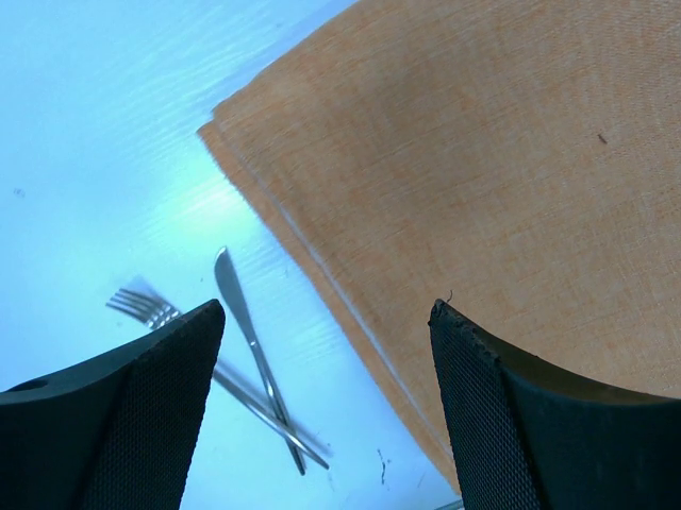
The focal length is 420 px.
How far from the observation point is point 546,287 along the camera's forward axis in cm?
30.2

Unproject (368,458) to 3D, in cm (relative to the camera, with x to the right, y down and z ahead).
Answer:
(2.5, 17.6, 36.7)

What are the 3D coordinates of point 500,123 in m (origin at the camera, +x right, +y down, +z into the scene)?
(0.102, -0.086, 0.264)

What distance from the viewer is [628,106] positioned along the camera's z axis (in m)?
0.262

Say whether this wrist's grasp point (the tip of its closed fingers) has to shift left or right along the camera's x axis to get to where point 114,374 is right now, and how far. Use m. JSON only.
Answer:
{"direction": "left", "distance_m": 0.039}

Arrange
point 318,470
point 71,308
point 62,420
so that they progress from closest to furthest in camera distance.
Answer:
point 62,420, point 71,308, point 318,470

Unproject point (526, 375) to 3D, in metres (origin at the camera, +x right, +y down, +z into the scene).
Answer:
(0.036, 0.023, 0.082)

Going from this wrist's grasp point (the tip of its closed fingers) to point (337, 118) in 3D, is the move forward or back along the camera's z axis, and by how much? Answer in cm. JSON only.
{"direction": "forward", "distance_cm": 10.6}

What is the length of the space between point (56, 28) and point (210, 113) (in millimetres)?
102

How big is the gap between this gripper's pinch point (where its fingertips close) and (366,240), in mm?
144

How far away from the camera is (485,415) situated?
0.301 ft

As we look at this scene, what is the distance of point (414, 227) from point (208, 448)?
0.264m

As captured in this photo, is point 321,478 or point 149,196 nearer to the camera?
point 149,196

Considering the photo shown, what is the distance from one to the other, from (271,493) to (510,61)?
1.299ft

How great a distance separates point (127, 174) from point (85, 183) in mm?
31

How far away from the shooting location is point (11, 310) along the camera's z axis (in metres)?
0.321

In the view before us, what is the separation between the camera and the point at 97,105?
0.882 feet

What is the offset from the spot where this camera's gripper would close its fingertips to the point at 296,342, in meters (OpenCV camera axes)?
(-0.029, 0.049, 0.178)

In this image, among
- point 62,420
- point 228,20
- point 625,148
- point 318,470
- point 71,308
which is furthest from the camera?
point 318,470

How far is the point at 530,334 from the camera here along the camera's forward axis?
12.38 inches

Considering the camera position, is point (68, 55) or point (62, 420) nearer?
point (62, 420)

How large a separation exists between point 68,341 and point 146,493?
0.295m

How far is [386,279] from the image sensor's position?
0.977 feet

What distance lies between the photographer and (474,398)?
0.099 m

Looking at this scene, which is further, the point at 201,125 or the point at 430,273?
the point at 430,273

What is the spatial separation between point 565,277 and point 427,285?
0.100 metres

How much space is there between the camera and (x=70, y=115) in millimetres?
271
